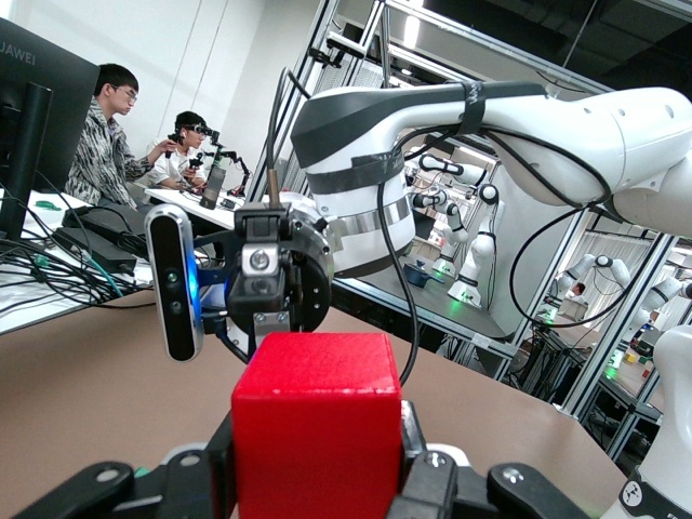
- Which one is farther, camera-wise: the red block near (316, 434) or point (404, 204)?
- Point (404, 204).
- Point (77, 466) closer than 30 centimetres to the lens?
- No.
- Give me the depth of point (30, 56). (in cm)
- 81.1 centimetres.
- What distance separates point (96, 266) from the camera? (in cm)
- 86.9 centimetres.
